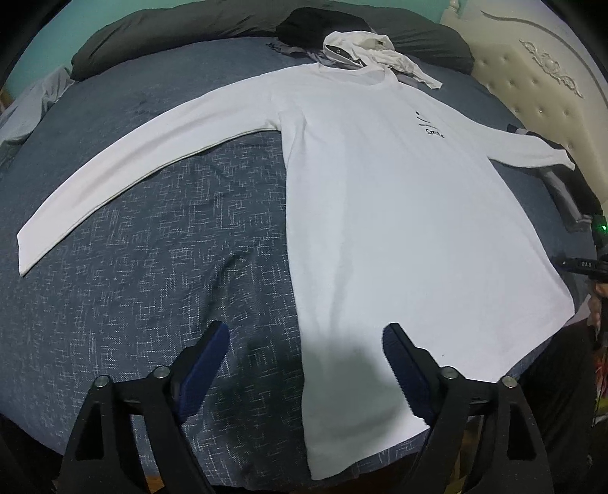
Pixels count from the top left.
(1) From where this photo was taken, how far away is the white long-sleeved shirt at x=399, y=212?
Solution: Roughly 26.1 cm.
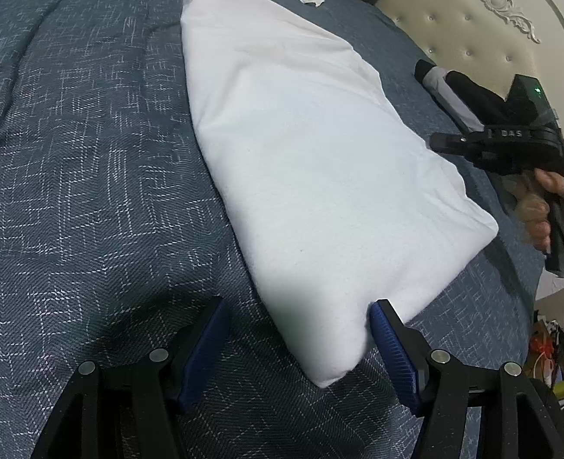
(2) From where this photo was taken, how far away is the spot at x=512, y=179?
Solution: Roughly 21.7 cm.
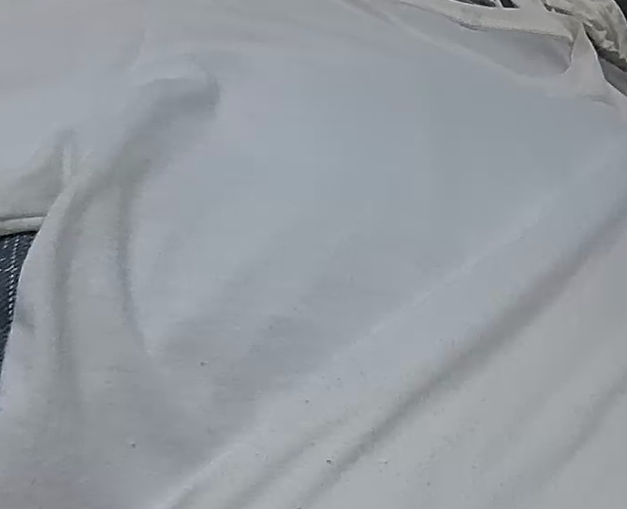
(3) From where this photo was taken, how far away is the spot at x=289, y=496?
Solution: Roughly 11.5 cm.
